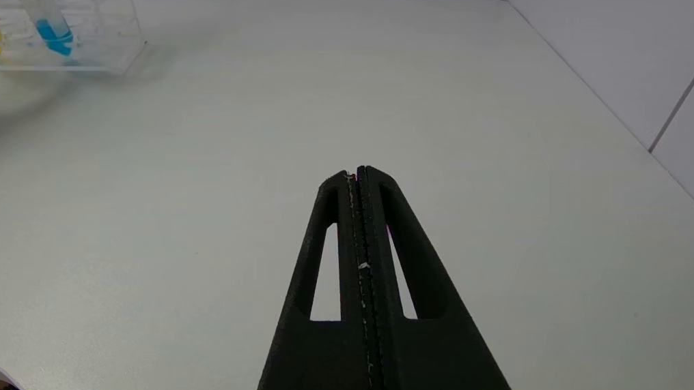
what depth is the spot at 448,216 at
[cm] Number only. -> 35
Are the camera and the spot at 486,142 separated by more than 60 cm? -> nope
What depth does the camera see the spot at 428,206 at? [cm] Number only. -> 35
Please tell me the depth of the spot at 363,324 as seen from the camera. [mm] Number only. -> 79
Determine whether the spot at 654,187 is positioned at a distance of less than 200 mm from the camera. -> nope
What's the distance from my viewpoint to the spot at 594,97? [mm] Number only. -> 497
